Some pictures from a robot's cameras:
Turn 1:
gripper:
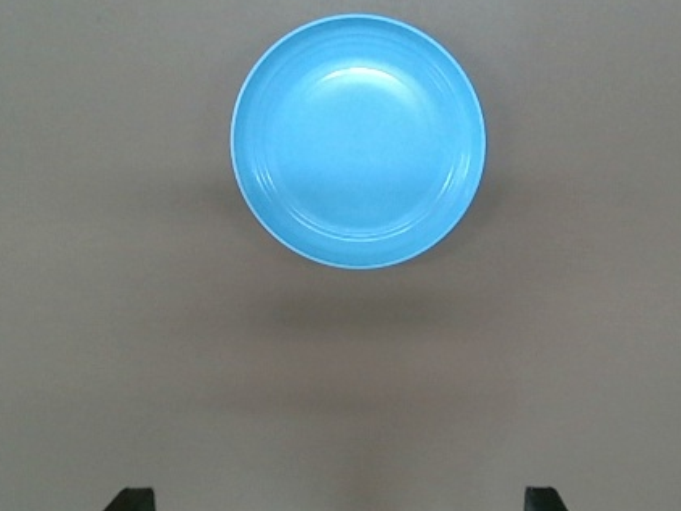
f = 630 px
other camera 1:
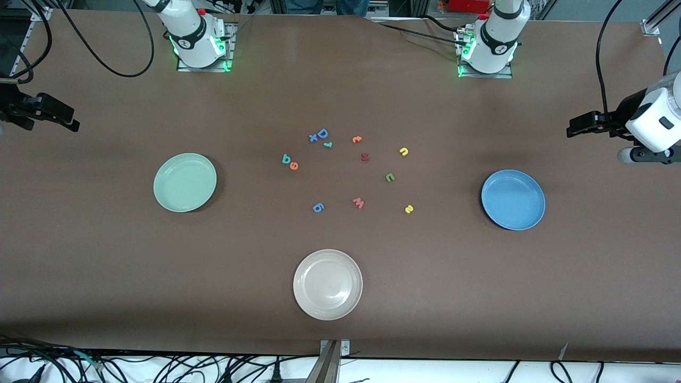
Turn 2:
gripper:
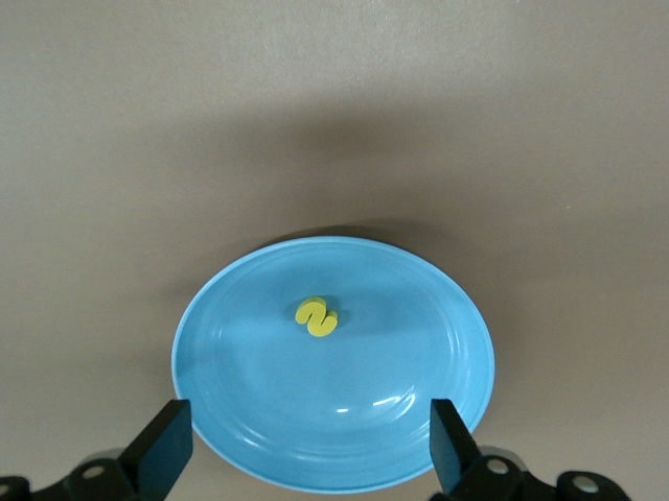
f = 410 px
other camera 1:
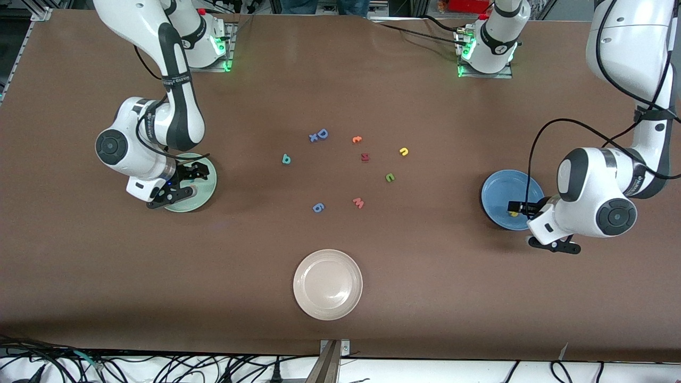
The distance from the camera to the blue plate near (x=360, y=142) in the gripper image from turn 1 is 0.504 m.
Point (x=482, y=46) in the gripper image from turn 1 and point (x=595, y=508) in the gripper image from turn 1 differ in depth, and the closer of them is point (x=482, y=46) in the gripper image from turn 1.
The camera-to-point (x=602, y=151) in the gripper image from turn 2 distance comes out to 0.216 m.
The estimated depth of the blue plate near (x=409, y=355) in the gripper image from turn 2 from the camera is 0.260 m.
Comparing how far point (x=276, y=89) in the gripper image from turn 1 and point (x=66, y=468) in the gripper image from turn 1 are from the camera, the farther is point (x=66, y=468) in the gripper image from turn 1.
